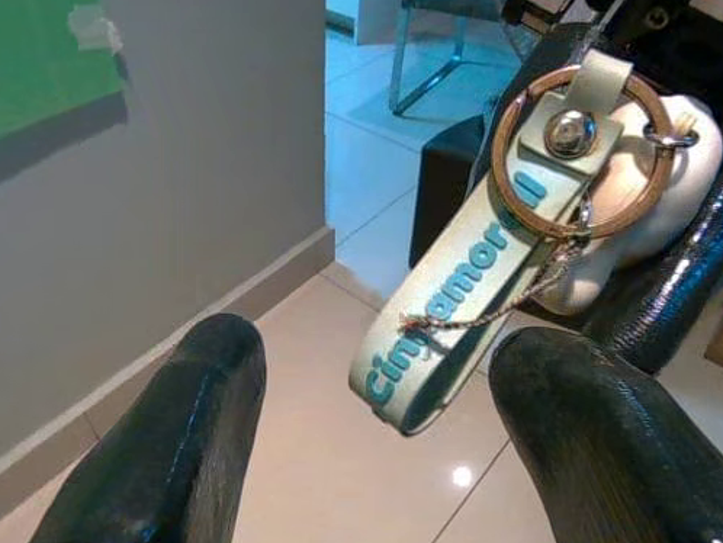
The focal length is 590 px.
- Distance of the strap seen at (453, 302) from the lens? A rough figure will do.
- approximately 10 cm
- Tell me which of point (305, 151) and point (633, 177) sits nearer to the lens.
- point (633, 177)
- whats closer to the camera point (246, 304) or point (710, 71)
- point (710, 71)
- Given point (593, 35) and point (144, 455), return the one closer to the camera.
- point (144, 455)
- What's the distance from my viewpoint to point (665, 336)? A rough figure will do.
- approximately 11 cm
